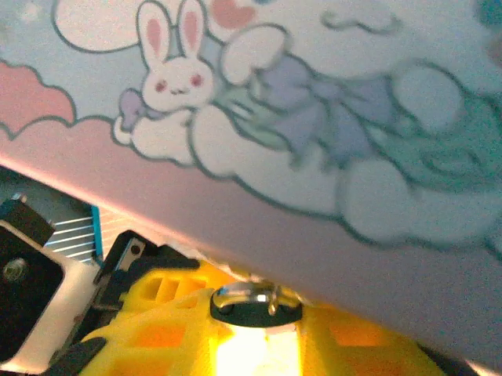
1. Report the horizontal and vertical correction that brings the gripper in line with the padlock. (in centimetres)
0.1 left and 1.1 up
